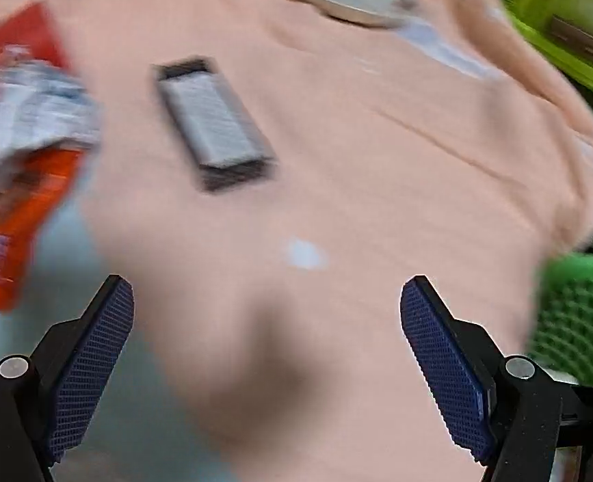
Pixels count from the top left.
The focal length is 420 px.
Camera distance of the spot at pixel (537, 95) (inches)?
16.3 in
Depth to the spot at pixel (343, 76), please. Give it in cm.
35.0 cm
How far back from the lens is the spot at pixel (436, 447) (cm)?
19.3 cm
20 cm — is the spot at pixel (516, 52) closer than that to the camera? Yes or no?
no
